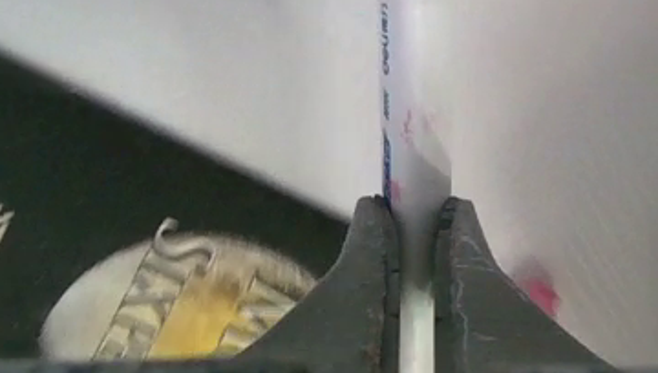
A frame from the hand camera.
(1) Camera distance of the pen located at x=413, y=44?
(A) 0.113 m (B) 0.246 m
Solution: A
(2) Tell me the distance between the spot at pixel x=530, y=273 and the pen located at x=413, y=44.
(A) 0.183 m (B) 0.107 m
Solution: B
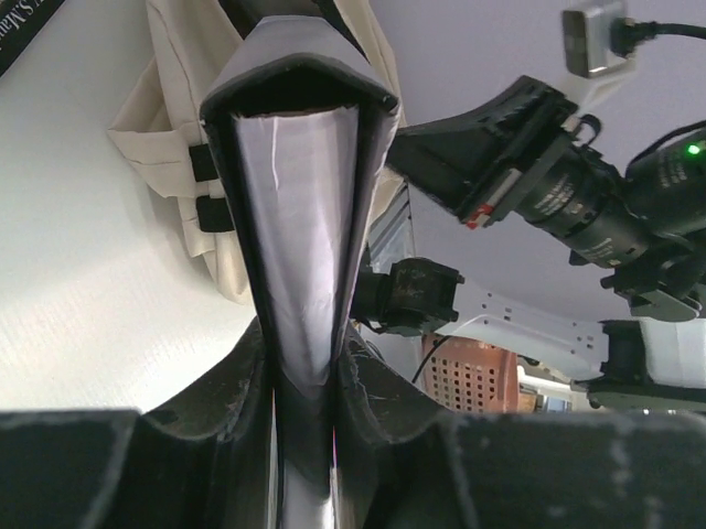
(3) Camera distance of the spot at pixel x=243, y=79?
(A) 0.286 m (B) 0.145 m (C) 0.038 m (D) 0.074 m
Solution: D
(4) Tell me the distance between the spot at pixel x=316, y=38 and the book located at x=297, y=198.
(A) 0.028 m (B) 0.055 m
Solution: A
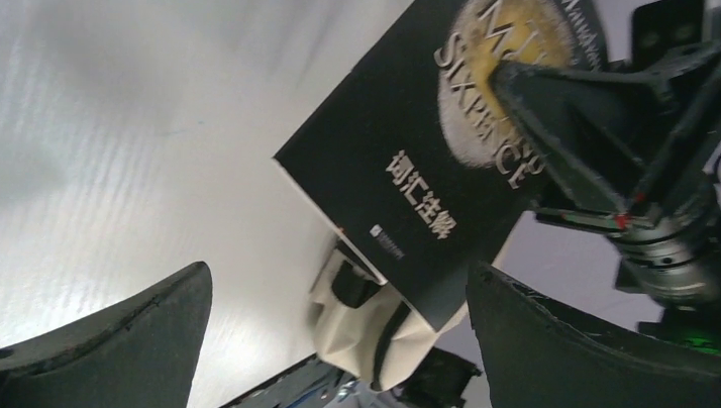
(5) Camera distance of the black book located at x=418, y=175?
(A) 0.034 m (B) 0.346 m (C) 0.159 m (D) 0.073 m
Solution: C
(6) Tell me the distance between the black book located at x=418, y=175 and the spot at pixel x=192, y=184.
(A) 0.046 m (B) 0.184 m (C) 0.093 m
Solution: C
